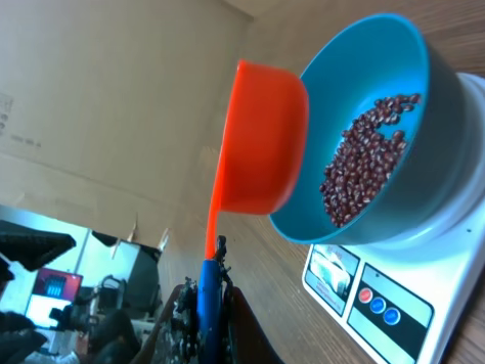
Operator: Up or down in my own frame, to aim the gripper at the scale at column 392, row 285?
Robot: Down
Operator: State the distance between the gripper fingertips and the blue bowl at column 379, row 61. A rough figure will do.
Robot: 245 millimeters
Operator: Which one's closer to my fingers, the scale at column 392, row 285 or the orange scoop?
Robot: The orange scoop
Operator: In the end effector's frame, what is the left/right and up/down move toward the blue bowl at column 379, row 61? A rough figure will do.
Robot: Right by 125 millimeters / up by 49 millimeters
